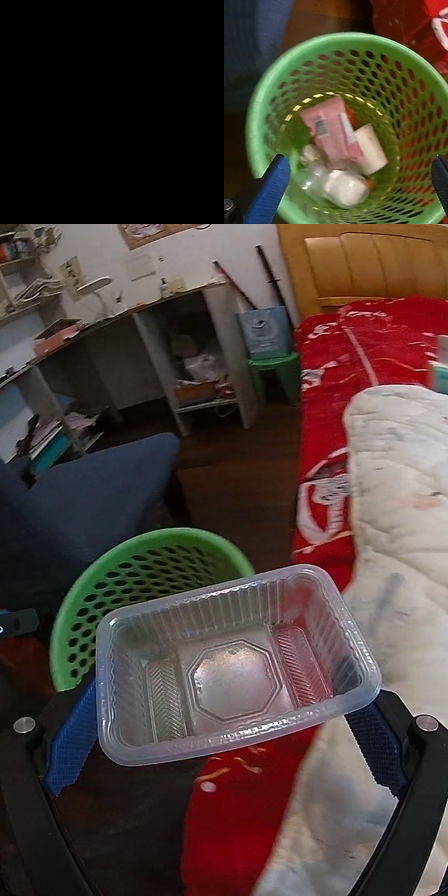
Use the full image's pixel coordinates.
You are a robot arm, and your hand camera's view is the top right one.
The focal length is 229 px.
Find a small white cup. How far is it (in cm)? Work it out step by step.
Location: (372, 144)
Opposite edges: (358, 128), (377, 171)
Apparent span = √((377 − 358)² + (171 − 128)²) = 47 px
Physical span ≈ 8.7 cm
Depth = focal length × physical span / apparent span = 229 × 8.7 / 47 = 42.4 cm
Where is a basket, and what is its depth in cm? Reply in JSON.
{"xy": [285, 66], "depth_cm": 24.9}
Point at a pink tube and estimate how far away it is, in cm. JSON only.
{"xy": [331, 133], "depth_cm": 37.5}
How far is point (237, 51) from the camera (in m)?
0.19
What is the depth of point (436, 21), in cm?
41.3
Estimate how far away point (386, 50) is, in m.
0.32
